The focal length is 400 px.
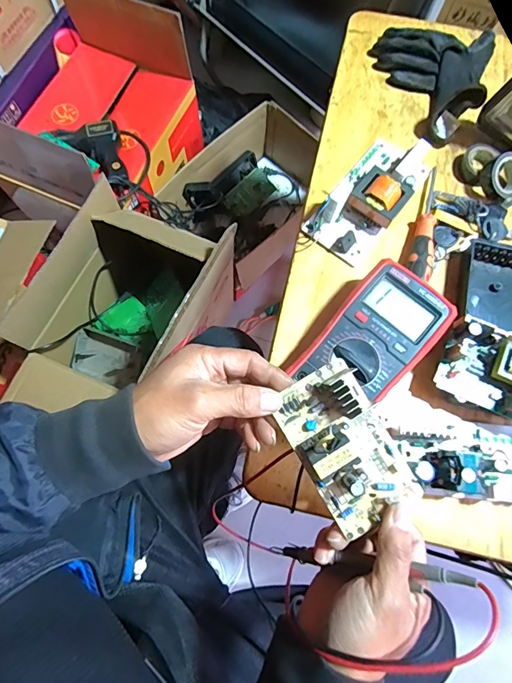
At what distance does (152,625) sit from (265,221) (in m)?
0.88

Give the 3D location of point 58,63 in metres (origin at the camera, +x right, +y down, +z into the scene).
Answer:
(-0.429, -0.605, 0.874)

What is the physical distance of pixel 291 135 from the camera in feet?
3.49

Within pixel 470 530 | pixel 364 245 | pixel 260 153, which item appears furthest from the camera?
pixel 260 153

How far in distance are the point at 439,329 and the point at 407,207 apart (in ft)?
0.58

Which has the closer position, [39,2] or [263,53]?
[39,2]

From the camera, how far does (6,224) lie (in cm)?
77.3

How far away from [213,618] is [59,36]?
1.12 meters

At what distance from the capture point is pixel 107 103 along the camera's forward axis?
2.982 ft

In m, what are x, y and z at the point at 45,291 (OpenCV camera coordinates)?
(-0.339, -0.080, 0.646)

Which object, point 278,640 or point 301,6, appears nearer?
point 278,640

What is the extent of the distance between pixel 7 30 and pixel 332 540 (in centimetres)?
105.0

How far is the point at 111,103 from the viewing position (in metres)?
0.89

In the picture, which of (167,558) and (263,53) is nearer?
(167,558)

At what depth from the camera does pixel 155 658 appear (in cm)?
32.9

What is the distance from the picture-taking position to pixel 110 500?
0.44 metres

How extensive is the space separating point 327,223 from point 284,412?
0.813 feet

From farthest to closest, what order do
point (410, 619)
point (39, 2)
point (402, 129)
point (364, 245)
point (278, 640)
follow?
point (39, 2), point (402, 129), point (364, 245), point (278, 640), point (410, 619)

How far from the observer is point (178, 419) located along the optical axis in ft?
0.92

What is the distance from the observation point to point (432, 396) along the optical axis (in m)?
0.41

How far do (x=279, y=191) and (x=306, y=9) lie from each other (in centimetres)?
37.7

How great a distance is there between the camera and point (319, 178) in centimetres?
49.2

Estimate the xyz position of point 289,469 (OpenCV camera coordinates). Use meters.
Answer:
(0.033, 0.124, 0.391)
